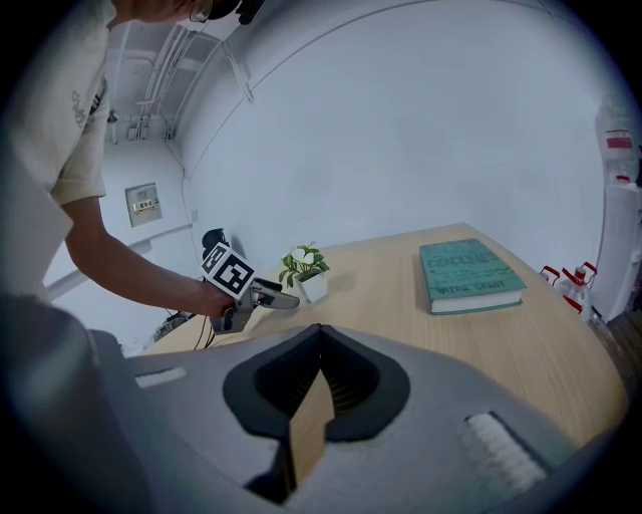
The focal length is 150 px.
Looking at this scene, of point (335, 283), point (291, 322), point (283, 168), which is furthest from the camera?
point (283, 168)

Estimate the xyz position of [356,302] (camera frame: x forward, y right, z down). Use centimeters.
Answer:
(30.9, 7.3, 9.9)

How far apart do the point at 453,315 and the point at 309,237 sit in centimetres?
90.3

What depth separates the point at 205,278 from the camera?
0.253m

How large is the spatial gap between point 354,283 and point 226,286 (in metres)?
0.297

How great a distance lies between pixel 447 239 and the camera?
43.8 cm

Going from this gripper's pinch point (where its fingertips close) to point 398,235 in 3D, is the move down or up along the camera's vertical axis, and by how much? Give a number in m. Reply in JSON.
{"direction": "up", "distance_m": 0.153}

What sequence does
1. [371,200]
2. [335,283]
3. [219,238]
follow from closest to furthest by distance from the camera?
[335,283], [371,200], [219,238]

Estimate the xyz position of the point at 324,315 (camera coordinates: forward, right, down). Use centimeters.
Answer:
(30.0, 0.6, 12.3)

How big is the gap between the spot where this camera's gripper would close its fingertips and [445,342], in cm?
18.5

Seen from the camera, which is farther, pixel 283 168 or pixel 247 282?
pixel 283 168

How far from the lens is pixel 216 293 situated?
0.240 m

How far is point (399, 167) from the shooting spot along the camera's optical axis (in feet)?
1.995

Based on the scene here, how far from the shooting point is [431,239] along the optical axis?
49.2cm

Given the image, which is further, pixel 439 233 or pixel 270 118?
pixel 270 118

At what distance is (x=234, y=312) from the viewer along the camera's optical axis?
0.255 meters

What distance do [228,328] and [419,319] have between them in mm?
348

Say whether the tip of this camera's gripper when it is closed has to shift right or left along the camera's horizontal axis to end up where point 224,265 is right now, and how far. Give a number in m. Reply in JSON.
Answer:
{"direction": "left", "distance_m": 0.157}

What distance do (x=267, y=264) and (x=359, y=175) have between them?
106.5cm

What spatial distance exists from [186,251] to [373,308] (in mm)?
2416

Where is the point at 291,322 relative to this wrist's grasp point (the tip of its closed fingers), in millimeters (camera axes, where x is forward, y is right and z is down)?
(203, -59, 91)

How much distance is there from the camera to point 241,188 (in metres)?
1.141

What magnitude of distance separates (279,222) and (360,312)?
0.966 metres

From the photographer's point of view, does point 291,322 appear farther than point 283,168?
No

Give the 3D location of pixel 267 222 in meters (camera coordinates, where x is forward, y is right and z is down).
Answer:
(1.145, -0.429, -0.266)

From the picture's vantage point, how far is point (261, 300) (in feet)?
0.941

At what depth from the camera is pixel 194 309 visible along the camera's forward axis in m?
0.217
